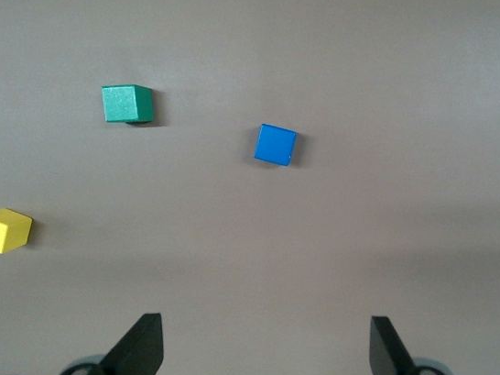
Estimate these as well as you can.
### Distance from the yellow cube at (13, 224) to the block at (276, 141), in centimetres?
Just about 43.4 centimetres.

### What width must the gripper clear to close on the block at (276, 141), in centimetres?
Around 4.9 centimetres across.

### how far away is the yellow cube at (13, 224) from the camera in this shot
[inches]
The depth is 21.5 inches.

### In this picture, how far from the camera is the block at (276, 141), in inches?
18.8 inches.

